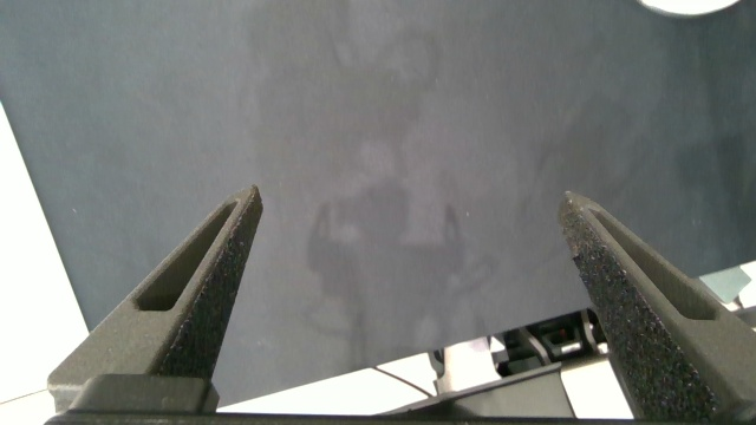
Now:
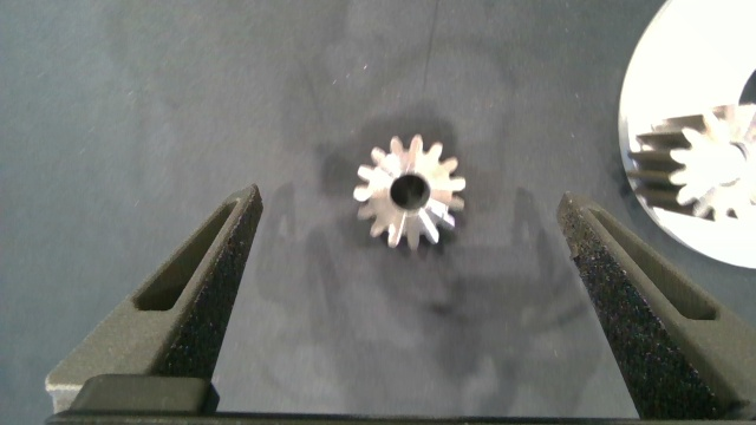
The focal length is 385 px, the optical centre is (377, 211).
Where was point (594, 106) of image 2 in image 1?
out of view
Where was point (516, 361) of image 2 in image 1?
[523, 39]
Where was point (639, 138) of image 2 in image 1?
out of view
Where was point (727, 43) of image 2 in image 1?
out of view
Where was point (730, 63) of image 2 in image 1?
out of view
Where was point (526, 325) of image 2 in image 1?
[533, 17]
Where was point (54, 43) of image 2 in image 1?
out of view
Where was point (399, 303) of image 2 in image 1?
out of view
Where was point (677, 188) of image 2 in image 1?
out of view
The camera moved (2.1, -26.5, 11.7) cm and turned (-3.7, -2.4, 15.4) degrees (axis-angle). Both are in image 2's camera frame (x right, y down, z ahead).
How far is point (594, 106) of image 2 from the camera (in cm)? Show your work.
In image 1: out of view, so can't triangulate
Estimated depth ≈ 16.5 cm
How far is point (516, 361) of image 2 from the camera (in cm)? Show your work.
In image 1: (523, 39)
Lens distortion: small
Corrected for the turn = (523, 39) rotated by (3.7, 2.4, -15.4) degrees = (490, -31)
Disparity in y = -31 − 361 = -392 px
Pixels from centre = -31 − 211 = -242 px
Depth = (focal length × move down − pixels from centre × move ahead) ÷ disparity = (385 × (-26.5) − (-242) × 11.7) ÷ (-392) = (-10202.5 − (-2831.4)) ÷ (-392) = -7371.1 ÷ (-392) = 18.8 cm
